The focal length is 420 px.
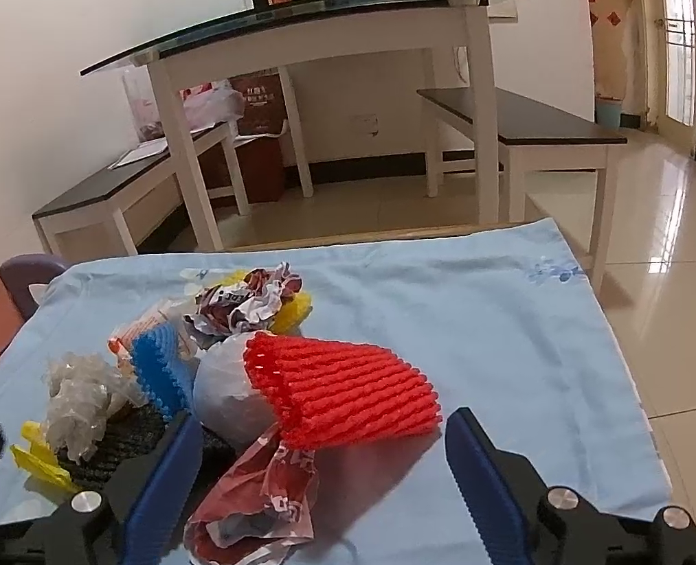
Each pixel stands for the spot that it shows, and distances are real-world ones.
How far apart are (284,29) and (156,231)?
1220mm

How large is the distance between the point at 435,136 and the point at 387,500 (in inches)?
64.41

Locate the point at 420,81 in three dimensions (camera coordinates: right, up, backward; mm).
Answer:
(335, 912, -1743)

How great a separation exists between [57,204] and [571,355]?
4.101ft

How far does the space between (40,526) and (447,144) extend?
1.993 m

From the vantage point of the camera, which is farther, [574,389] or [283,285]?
[283,285]

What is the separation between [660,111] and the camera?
2.431 m

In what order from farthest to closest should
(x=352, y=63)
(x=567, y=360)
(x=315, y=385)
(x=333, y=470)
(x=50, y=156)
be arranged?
(x=352, y=63) → (x=50, y=156) → (x=567, y=360) → (x=333, y=470) → (x=315, y=385)

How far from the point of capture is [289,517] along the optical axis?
0.160m

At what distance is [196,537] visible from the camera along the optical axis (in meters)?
0.152

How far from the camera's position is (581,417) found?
0.192 meters

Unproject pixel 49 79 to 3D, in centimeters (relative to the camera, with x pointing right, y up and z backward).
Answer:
(-92.3, 66.5, -97.5)

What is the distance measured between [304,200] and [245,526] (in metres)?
1.783

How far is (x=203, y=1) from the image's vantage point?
156.0 cm

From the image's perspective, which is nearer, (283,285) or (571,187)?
(283,285)

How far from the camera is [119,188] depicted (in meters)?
0.959

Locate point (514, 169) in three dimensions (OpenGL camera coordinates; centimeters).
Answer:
(33.8, 23.2, -78.9)

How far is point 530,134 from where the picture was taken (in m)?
0.792

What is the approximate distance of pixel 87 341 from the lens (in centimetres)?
32.0

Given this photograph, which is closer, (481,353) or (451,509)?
(451,509)

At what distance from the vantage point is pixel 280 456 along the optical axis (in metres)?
0.163

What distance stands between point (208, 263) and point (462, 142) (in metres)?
1.729

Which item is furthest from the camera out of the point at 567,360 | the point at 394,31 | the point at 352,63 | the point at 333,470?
the point at 352,63
